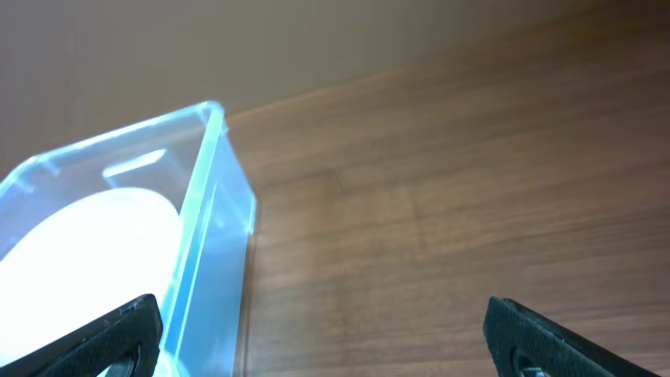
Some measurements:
How much distance lies between the point at 28,307 and the point at 69,244, point to point?
Options: 4 centimetres | 7 centimetres
Answer:
7 centimetres
What's the spatial distance between the point at 608,262 and the point at 154,180?
Options: 29 centimetres | 136 centimetres | 48 centimetres | 81 centimetres
Answer:
48 centimetres
Give me the depth of the point at 608,262.
Options: 56 centimetres | 28 centimetres
Answer:
28 centimetres
i need the depth for the point at 172,323
Options: 21 centimetres | 77 centimetres | 40 centimetres
Answer:
21 centimetres
the depth at the point at 28,307?
Options: 18 centimetres | 5 centimetres | 35 centimetres | 10 centimetres
Answer:
35 centimetres
how far away is the point at 564,243 from the camera in this shot
Options: 14 centimetres | 30 centimetres | 7 centimetres
Answer:
30 centimetres
28 centimetres: is the point at 191,37 farther than that from the camera?
Options: No | Yes
Answer:
Yes
Measure the straight-line distance from the point at 172,323 to the point at 191,37.
Options: 106 centimetres | 223 centimetres | 50 centimetres
Answer:
50 centimetres
